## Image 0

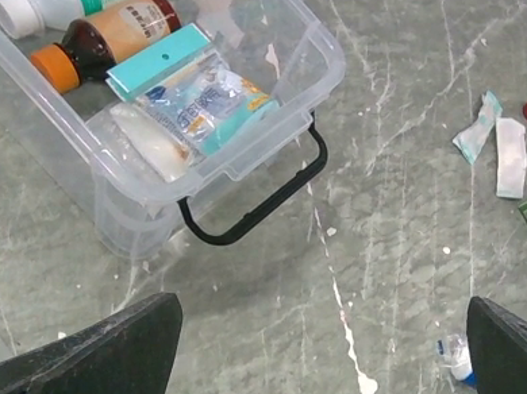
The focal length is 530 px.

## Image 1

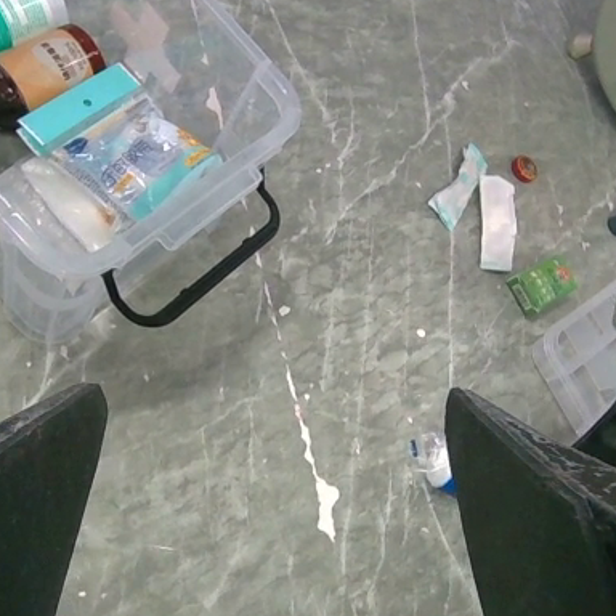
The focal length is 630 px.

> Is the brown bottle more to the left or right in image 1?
left
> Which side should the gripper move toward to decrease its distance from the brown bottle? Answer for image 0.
left
